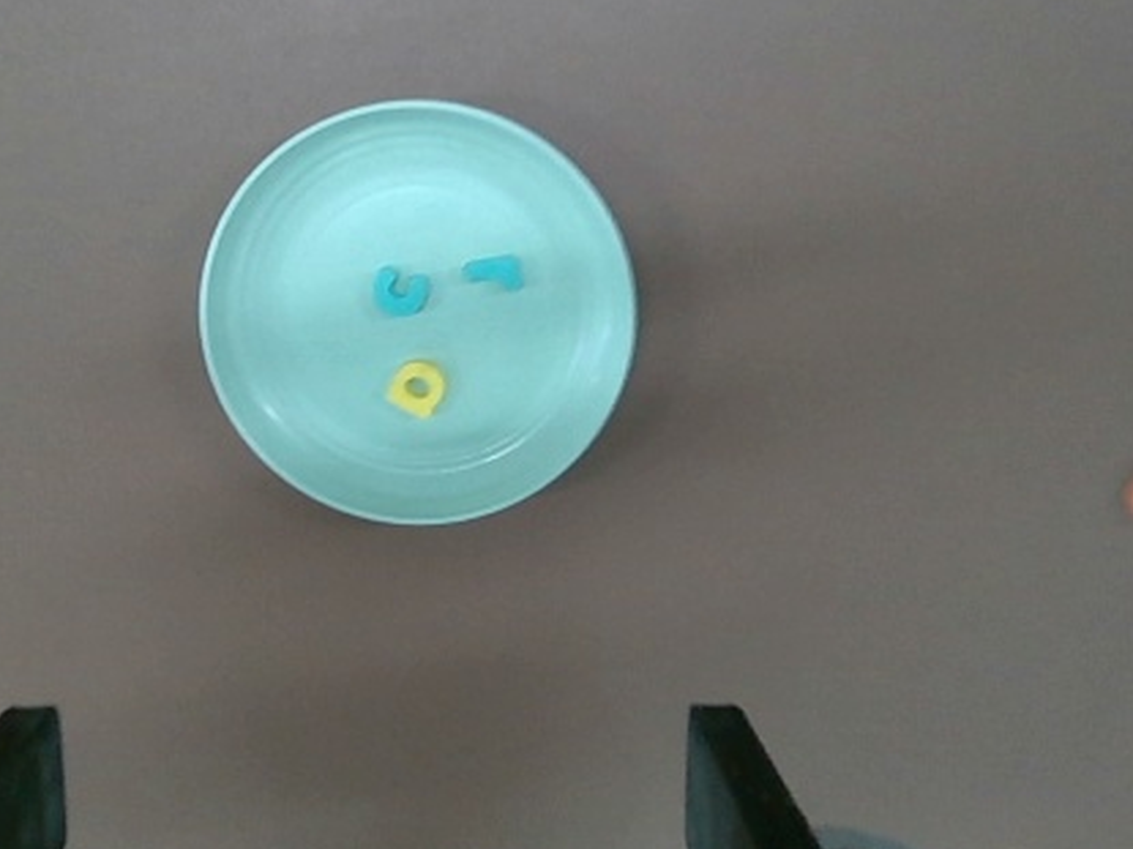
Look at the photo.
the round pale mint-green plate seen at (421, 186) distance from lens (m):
0.489
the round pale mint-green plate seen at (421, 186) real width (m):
0.197
